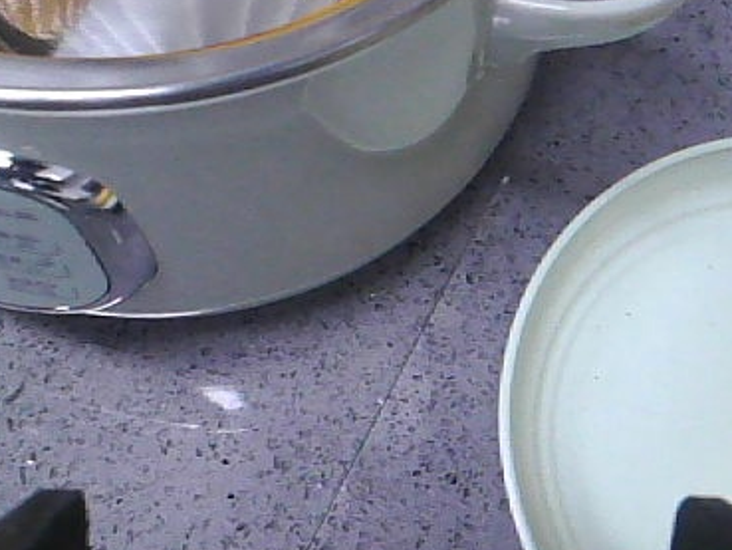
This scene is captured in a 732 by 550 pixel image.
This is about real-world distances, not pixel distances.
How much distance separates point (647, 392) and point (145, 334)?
160 mm

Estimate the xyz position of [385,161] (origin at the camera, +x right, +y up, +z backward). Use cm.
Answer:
(0.5, 2.8, -24.5)

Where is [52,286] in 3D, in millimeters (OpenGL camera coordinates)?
(-77, -3, -245)

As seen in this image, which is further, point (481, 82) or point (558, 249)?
point (558, 249)

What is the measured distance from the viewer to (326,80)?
0.203m

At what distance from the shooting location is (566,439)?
298 mm

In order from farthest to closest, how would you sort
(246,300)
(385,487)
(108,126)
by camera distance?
1. (385,487)
2. (246,300)
3. (108,126)

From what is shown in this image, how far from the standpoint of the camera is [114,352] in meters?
0.312

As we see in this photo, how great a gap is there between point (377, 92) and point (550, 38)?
0.042 m

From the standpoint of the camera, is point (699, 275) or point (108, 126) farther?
point (699, 275)

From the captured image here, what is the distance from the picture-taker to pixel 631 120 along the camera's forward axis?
1.161 ft

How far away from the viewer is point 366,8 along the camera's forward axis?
20.5 cm

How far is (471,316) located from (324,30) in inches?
5.61

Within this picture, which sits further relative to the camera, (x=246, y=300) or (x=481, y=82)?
(x=246, y=300)

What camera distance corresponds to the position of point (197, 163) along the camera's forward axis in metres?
0.213

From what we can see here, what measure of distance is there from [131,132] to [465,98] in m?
0.089

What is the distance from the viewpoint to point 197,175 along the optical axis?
0.711 feet

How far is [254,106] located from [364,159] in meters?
0.042

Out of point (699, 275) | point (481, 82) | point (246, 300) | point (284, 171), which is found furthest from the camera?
point (699, 275)

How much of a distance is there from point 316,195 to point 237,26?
0.358 ft

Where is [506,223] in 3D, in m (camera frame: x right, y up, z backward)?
(0.048, 0.017, -0.335)

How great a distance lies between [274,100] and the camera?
0.201 meters

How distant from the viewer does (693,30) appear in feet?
1.215
